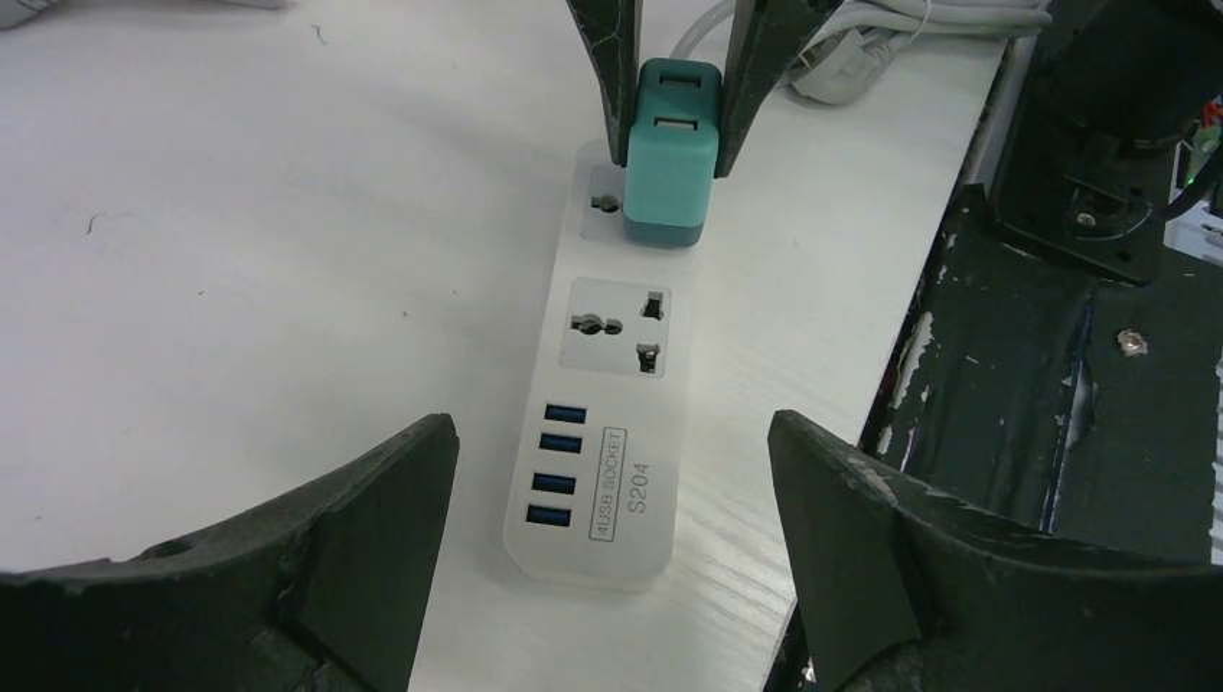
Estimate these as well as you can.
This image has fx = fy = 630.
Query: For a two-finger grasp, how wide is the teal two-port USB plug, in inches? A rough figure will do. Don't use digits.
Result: one inch
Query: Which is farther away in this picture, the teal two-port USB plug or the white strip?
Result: the white strip
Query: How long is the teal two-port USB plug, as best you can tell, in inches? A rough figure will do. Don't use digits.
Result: two inches
